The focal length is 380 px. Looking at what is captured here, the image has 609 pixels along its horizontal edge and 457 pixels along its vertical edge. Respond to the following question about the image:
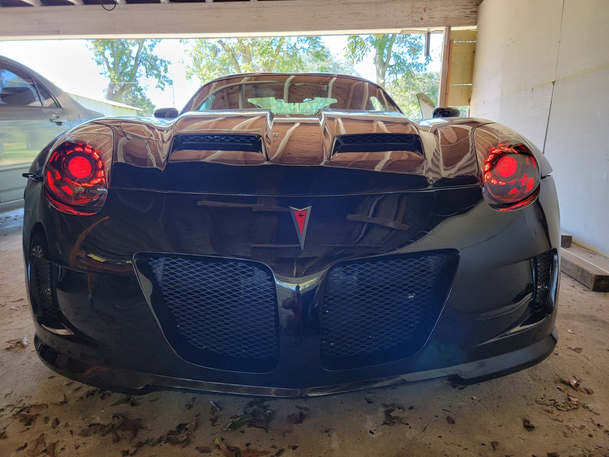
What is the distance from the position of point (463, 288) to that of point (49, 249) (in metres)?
1.09

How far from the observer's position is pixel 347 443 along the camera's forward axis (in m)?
1.12

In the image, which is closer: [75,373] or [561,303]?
[75,373]

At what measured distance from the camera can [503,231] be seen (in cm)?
103

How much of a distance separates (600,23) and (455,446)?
3.08 meters

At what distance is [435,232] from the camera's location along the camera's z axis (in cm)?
98

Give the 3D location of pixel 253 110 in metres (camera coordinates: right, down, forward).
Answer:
(-0.21, -0.48, 1.55)

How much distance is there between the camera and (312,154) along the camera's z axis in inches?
42.4

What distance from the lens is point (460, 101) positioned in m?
6.28

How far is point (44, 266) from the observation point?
3.43 feet

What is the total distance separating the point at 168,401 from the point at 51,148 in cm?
89

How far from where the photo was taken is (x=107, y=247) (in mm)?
974

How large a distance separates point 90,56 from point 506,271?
18.4 metres

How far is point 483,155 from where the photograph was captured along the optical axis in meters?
1.11

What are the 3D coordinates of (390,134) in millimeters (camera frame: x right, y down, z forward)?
(267, -292, 1200)

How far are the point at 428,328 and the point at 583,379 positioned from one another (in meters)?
0.86

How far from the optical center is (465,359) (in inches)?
41.6

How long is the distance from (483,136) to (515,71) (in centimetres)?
386

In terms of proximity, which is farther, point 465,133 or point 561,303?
point 561,303

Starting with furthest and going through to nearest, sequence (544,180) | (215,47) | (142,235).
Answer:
(215,47) > (544,180) > (142,235)

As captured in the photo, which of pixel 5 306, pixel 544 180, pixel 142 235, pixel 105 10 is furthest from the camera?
pixel 105 10

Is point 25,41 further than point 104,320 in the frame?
Yes

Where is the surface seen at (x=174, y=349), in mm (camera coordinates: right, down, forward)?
(-342, 318, 1011)
